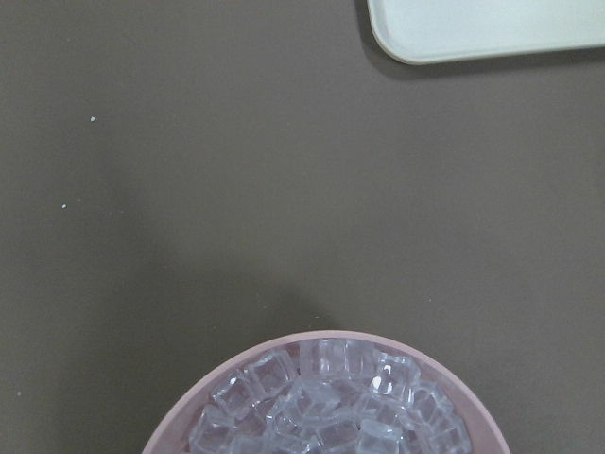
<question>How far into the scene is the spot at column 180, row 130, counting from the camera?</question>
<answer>I'd estimate 306 mm.</answer>
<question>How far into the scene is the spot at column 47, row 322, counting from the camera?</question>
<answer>I'd estimate 291 mm.</answer>
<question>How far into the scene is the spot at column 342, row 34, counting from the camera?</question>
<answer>I'd estimate 322 mm.</answer>
